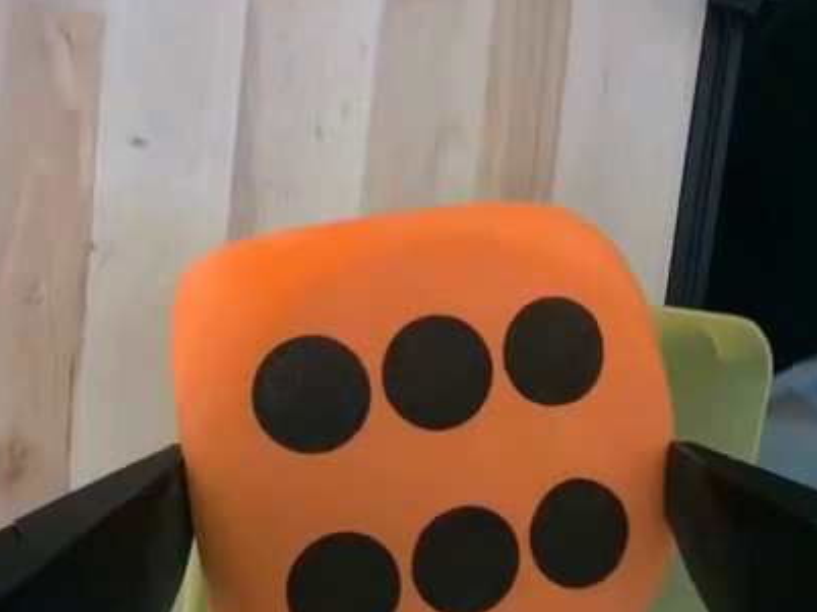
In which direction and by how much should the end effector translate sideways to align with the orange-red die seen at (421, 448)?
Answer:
left: 3 mm
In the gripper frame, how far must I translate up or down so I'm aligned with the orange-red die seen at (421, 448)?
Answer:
up: 10 mm
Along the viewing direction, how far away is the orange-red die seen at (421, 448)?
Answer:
about 96 mm
